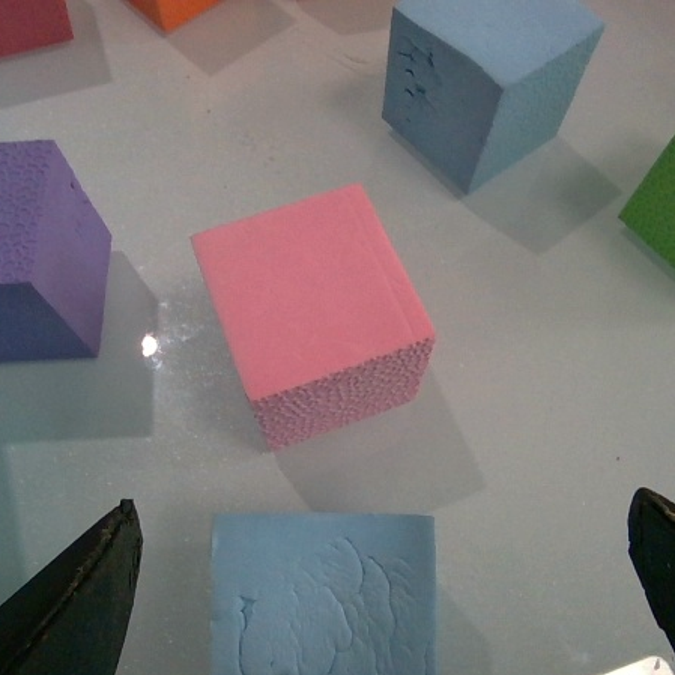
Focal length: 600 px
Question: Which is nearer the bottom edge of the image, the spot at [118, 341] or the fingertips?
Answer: the fingertips

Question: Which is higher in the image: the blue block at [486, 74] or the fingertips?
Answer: the blue block at [486, 74]

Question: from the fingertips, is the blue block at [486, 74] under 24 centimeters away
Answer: yes

